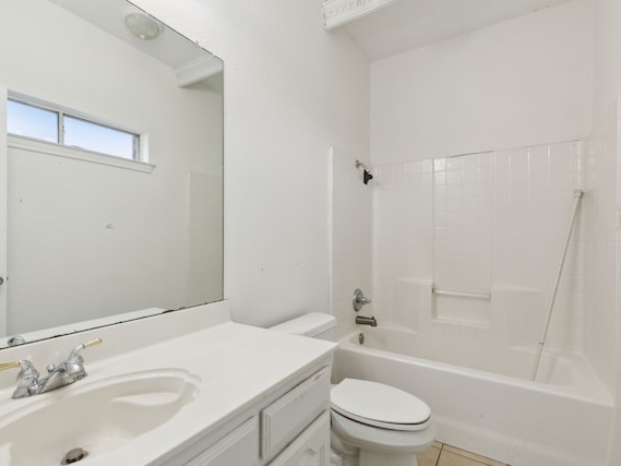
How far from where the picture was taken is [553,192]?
1.95 meters

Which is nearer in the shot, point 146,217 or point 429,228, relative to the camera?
point 146,217

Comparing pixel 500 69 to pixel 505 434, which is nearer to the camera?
pixel 505 434

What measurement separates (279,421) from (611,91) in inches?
78.1

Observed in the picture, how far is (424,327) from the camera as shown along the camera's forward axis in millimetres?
2237

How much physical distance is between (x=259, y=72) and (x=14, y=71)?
35.7 inches

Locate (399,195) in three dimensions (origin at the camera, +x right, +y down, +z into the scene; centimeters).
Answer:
(69, -29, 241)

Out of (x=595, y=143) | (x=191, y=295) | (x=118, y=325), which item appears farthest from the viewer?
(x=595, y=143)

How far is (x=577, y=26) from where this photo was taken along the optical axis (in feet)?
6.22

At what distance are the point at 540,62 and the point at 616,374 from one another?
181 centimetres

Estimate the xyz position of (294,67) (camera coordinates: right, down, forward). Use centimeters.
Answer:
(-9, -88, 163)

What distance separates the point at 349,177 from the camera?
215cm

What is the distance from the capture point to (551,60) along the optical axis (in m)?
1.97

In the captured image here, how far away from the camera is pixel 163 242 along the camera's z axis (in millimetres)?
1024

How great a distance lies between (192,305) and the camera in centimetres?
108

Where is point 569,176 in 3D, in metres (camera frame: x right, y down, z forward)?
(1.56, -0.34, 1.91)

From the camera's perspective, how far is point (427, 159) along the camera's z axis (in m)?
2.32

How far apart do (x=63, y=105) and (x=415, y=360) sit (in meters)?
1.80

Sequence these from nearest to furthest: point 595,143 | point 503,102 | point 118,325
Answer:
point 118,325, point 595,143, point 503,102

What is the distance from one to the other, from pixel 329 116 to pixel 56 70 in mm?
1444

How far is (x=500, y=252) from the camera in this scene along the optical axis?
6.81 feet

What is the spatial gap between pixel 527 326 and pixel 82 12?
2.57 meters

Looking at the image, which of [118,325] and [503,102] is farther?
[503,102]
